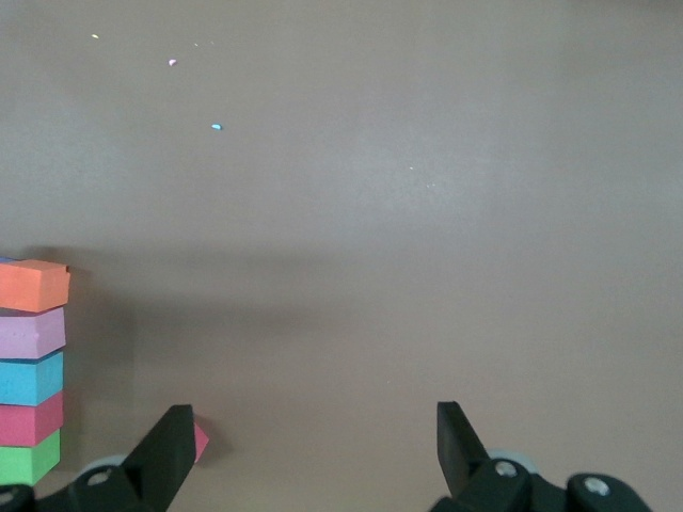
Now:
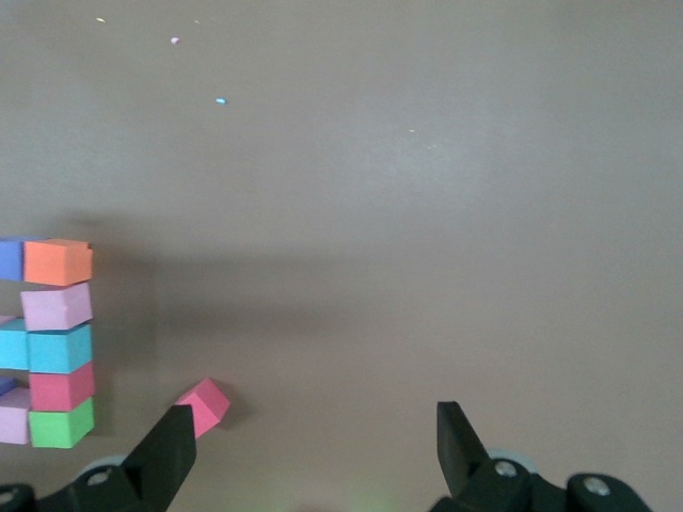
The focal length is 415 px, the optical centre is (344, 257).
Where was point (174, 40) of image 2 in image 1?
[171, 61]
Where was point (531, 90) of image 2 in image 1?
[533, 134]
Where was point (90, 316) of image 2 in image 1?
[63, 343]
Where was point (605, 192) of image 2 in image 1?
[602, 240]
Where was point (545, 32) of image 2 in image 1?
[549, 78]
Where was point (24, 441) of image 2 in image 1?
out of view
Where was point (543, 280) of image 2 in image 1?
[537, 325]
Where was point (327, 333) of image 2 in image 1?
[314, 370]
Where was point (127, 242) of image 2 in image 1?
[109, 267]
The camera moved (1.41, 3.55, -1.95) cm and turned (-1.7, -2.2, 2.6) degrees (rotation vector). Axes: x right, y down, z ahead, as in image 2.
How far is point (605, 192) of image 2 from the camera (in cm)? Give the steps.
Same point in image 1: (602, 240)
Lens distortion: small
With the camera's turn undone = (602, 240) rotated by (1.7, 2.2, -2.6) degrees = (624, 215)
Shift in y = 215 - 192 = 23 px
Pixels from centre = 215 - 257 = -42 px
Depth = (focal length * move down - pixels from centre * move ahead) / shift = (415 * 3.55 - (-42) * (-1.95)) / 23 = (1473.25 - 81.9) / 23 = 1391.35 / 23 = 60.5 cm
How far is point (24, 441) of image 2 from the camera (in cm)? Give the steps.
Same point in image 1: out of view, so can't triangulate
Estimated depth: about 63.6 cm
